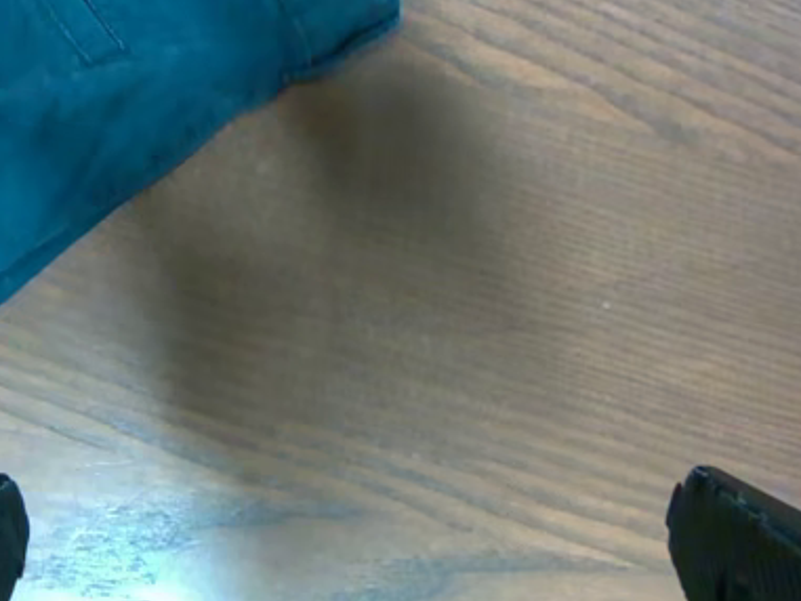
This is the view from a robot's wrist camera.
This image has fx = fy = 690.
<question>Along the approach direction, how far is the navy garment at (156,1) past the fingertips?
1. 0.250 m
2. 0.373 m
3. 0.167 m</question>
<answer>3</answer>
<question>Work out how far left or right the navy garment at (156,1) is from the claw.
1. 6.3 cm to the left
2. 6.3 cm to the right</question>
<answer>1</answer>
